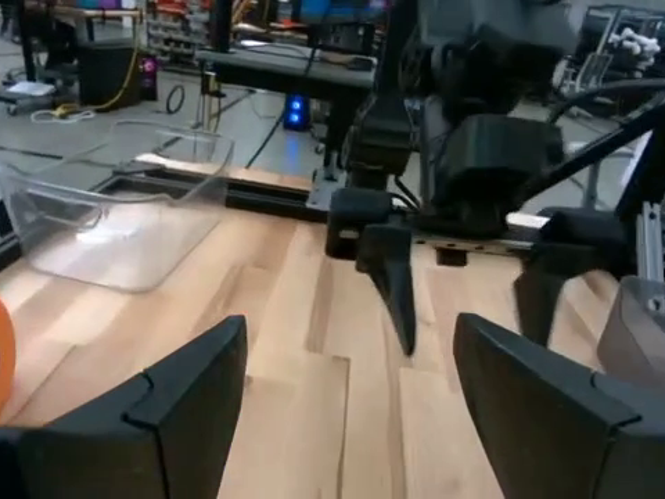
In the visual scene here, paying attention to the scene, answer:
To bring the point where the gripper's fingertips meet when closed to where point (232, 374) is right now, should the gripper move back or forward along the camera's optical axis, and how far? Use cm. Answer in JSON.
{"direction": "back", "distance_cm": 2.0}

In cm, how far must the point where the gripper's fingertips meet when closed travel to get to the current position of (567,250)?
22.0

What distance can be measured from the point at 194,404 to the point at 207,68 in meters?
1.18

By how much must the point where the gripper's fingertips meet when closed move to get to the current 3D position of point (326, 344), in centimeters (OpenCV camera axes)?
(-1.2, 6.8, 30.5)

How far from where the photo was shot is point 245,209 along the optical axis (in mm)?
647

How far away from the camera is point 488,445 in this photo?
0.09m

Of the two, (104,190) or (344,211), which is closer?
(344,211)

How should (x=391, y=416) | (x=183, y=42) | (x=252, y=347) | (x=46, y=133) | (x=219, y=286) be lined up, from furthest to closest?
(x=183, y=42) → (x=46, y=133) → (x=219, y=286) → (x=252, y=347) → (x=391, y=416)

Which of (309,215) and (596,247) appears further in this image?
(309,215)

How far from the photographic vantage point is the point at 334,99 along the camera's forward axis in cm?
103.7

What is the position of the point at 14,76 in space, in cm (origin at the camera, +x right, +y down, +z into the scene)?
(-274.0, -148.6, 372.2)

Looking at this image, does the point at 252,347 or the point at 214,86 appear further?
the point at 214,86

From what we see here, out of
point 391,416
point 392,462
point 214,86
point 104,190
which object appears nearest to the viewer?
point 392,462

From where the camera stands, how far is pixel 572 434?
0.07 meters

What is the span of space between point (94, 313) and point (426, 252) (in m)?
0.41

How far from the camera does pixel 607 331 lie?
45.3 centimetres

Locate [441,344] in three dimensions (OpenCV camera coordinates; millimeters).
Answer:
(105, 92, 441)

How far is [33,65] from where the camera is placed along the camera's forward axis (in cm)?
366.4

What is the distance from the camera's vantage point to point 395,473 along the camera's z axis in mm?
306

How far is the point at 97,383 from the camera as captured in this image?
1.091ft

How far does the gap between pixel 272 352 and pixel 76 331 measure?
17.0 centimetres

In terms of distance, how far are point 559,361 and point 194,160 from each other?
62.0 centimetres

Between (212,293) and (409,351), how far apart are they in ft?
0.84

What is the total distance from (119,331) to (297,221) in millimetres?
310

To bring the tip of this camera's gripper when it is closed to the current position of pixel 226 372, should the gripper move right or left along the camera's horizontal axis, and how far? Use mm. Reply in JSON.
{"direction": "left", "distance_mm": 26}

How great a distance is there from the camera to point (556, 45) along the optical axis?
0.27 m

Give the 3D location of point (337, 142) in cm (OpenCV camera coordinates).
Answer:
(0.8, -21.9, 92.0)
